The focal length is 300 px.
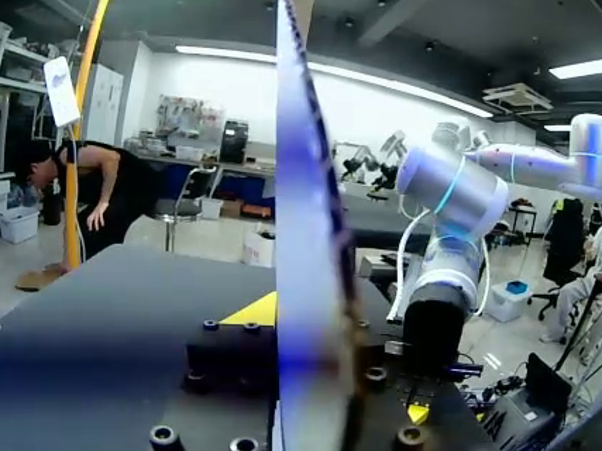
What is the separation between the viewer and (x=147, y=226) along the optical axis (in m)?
3.143

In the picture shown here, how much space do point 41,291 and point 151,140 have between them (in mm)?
4433

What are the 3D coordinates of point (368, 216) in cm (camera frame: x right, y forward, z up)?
(38.2, 165.6, 4.7)

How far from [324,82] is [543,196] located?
575.7 centimetres

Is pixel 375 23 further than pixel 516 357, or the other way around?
pixel 375 23

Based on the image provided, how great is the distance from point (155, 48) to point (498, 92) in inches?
231.83

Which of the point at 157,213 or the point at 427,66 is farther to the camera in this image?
the point at 427,66

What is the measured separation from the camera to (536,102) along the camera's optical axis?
10.906 ft

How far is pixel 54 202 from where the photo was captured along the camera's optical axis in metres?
2.364

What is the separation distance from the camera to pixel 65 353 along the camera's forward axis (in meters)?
0.274

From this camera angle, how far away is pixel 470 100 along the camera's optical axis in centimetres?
466.3

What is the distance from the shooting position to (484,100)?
4.605 metres

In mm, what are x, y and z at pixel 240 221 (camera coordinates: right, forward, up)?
(-841, 4093, 43)

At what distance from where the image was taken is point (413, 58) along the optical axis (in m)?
4.323

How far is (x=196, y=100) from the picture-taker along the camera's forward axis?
173.53 inches

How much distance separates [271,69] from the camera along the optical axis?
14.705ft

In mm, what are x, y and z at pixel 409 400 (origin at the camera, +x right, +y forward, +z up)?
(109, 247, -179)

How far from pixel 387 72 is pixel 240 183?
9.983 feet

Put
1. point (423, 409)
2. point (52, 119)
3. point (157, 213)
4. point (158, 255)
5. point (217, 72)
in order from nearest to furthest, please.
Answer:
point (423, 409) → point (158, 255) → point (157, 213) → point (52, 119) → point (217, 72)

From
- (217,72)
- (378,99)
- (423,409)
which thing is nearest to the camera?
(423,409)

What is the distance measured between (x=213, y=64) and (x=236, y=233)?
2973 mm

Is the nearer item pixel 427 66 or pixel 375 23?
pixel 375 23

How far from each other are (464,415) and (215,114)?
16.228 feet
